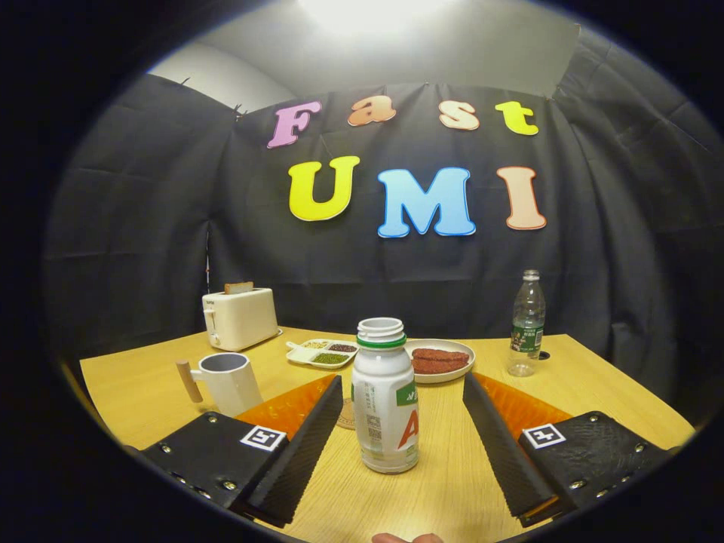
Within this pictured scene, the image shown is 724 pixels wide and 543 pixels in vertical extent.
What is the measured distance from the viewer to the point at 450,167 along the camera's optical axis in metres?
0.812

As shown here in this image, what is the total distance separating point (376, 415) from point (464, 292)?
2.320 ft

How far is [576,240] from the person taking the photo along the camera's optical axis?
62.3 cm

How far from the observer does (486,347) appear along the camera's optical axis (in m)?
0.538

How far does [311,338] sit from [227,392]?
448 mm

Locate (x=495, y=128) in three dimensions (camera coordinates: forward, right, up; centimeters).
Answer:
(76.4, 51.9, 71.1)

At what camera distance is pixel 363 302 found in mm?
887

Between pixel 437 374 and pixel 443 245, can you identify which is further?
pixel 443 245

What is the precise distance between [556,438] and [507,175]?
97.0 cm

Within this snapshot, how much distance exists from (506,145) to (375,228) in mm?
668

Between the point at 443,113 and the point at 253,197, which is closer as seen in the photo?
the point at 443,113

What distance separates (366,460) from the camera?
0.177 m

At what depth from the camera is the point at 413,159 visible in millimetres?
855

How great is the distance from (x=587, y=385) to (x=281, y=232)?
1.146 m

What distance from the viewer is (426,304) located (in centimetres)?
81.7

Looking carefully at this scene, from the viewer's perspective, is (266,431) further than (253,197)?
No

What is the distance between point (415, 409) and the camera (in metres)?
0.168

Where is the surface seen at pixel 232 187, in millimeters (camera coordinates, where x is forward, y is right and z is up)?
(1108, -701, 502)

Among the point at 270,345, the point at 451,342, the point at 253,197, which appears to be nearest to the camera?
the point at 451,342

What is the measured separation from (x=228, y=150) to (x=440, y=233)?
131.7cm

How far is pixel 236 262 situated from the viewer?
1.100m

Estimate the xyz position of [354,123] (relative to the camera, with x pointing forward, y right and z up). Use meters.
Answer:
(0.957, -0.074, 0.787)

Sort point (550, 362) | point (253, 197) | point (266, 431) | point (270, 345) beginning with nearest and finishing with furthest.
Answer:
point (266, 431), point (550, 362), point (270, 345), point (253, 197)
